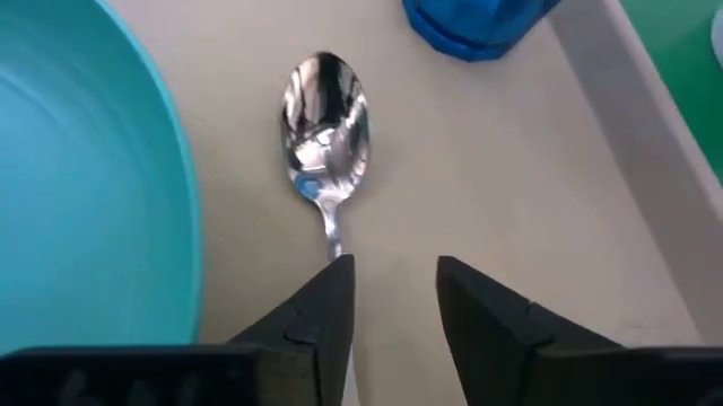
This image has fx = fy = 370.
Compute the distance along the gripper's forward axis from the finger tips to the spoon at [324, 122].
about 3.2 cm

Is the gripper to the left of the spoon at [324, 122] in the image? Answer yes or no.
no

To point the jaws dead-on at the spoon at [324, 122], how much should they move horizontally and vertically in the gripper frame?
left by 2.4 cm, then up by 4.0 cm

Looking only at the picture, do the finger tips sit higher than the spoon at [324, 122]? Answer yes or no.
no

